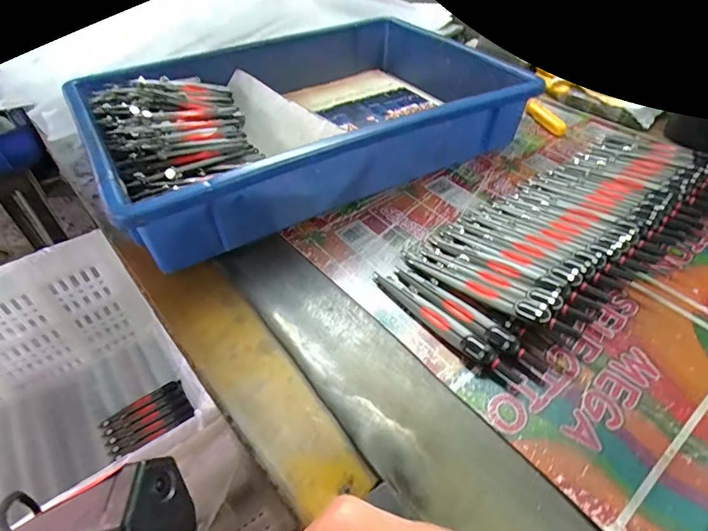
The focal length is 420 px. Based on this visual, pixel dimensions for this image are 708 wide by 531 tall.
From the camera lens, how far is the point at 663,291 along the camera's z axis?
1.060 feet

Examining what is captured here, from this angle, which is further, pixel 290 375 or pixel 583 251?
pixel 583 251

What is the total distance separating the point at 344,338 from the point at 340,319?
1.8 centimetres

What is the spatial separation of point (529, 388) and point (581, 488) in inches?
2.39

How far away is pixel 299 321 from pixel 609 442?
20.9 centimetres

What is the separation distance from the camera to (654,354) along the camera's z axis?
11.26 inches

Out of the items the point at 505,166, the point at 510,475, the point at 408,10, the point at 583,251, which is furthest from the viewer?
the point at 408,10

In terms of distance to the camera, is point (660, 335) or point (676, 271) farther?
point (676, 271)

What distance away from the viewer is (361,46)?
1.952ft

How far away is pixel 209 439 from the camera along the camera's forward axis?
0.403 metres

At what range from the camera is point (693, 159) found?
414 millimetres

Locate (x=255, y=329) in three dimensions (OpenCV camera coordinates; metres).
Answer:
(-0.071, 0.046, 0.305)

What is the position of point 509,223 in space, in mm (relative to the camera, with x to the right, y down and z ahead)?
(133, -36, 361)

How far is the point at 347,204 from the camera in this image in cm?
40.3

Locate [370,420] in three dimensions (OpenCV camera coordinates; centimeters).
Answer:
(1.0, 9.2, 25.2)

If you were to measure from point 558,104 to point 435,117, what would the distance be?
0.262 meters

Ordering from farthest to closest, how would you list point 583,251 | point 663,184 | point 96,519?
point 663,184 → point 583,251 → point 96,519

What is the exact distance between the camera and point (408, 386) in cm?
27.1

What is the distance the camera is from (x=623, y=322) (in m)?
0.304

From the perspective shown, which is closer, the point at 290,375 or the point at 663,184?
the point at 290,375

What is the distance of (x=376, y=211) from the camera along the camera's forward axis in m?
0.401

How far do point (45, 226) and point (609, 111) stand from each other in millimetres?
1194

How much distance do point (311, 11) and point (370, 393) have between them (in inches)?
19.21
